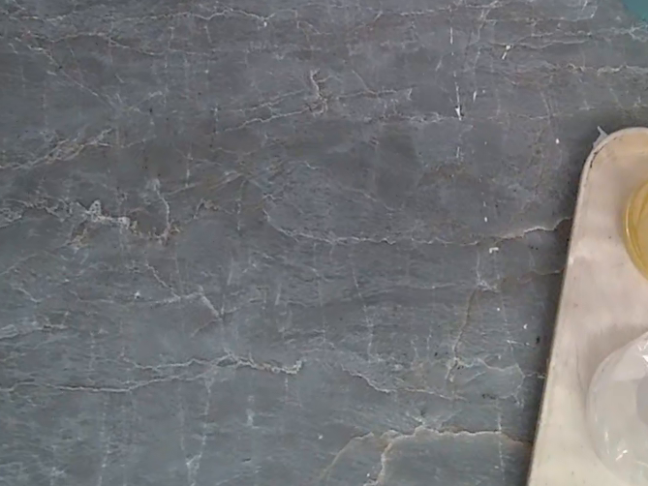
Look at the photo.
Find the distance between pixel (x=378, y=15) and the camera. 335 mm
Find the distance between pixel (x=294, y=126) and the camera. 323 mm
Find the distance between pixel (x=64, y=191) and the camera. 320 mm
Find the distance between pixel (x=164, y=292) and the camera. 309 mm
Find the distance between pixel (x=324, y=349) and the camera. 300 mm
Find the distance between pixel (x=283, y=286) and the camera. 307 mm
